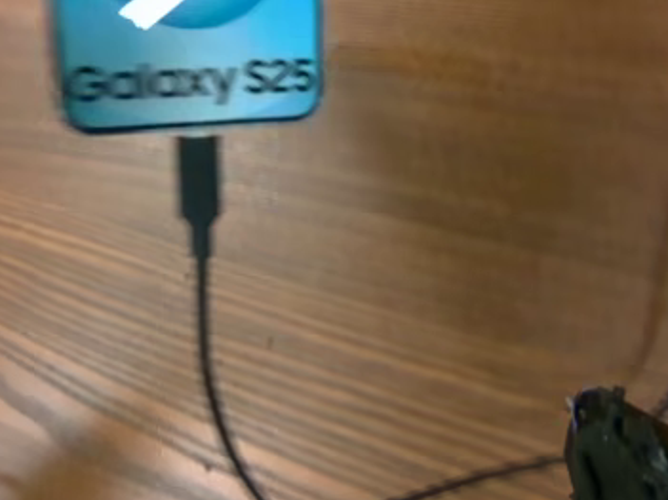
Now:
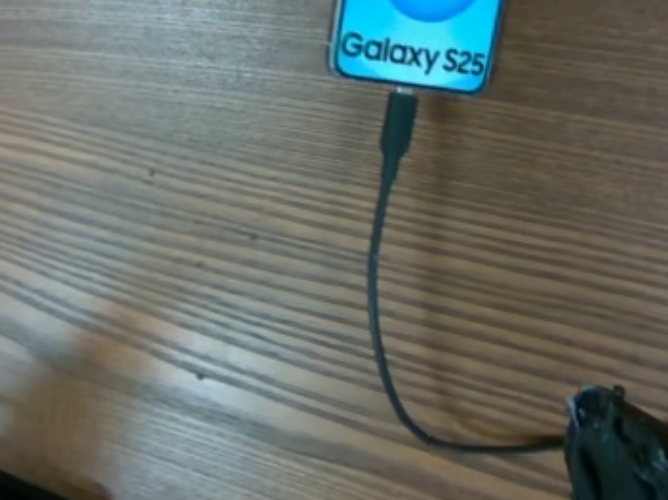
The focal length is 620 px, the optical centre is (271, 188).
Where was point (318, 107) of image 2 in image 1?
[336, 233]
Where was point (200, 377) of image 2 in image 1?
[208, 469]
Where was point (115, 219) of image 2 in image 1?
[148, 315]
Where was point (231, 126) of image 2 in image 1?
[260, 243]
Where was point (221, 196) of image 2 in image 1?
[245, 303]
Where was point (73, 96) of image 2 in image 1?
[126, 205]
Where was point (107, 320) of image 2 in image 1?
[127, 408]
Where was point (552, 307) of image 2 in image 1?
[528, 423]
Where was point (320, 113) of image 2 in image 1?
[337, 238]
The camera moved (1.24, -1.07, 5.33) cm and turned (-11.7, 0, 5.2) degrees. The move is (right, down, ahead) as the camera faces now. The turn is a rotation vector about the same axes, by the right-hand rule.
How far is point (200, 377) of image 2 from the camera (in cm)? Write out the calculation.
Same point in image 1: (208, 469)
Lens distortion: small
Without the rotation = (208, 469) rotated by (11.7, 0, -5.2) degrees = (231, 332)
Disparity in y = 332 - 377 = -45 px
Pixels from centre = 332 - 188 = 144 px
Depth = (focal length * move down - pixels from centre * move ahead) / disparity = (620 * (-1.07) - 144 * 5.33) / (-45) = (-663.4 - 767.52) / (-45) = -1430.92 / (-45) = 31.8 cm
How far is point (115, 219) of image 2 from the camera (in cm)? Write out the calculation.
Same point in image 1: (148, 315)
Lens distortion: small
Without the rotation = (148, 315) rotated by (11.7, 0, -5.2) degrees = (157, 197)
Disparity in x = 157 - 115 = 42 px
Pixels from centre = 157 - 271 = -114 px
Depth = (focal length * move right - pixels from centre * move ahead) / disparity = (620 * 1.24 - (-114) * 5.33) / 42 = (768.8 - (-607.62)) / 42 = 1376.42 / 42 = 32.8 cm
